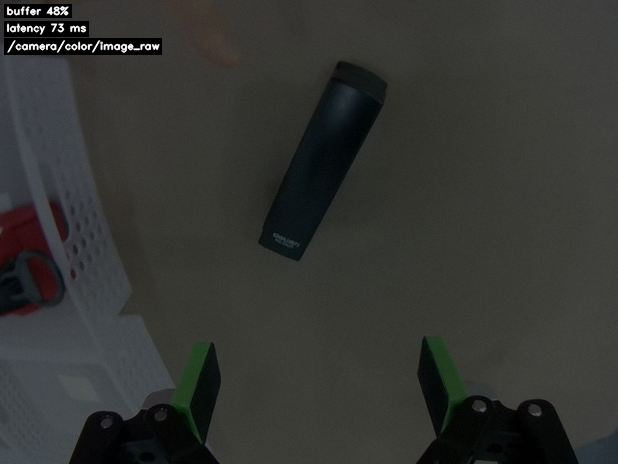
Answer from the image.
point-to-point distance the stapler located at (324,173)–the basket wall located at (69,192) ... 17.3 cm
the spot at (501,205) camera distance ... 23.5 cm
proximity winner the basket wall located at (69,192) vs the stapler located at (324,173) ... the stapler
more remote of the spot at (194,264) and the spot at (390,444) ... the spot at (390,444)
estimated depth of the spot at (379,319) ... 27.7 cm
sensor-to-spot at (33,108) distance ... 18.1 cm
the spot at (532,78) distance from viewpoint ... 20.0 cm
